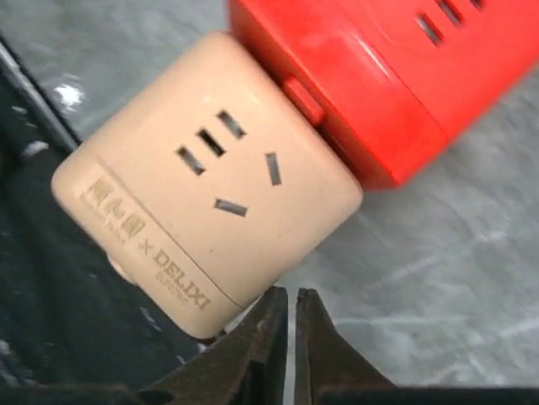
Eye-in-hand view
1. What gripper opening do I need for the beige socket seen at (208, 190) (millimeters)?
56 millimeters
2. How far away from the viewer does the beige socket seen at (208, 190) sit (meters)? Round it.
0.12 meters
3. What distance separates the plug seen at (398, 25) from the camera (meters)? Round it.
0.12 meters
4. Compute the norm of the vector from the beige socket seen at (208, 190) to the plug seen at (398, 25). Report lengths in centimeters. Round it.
6 centimeters
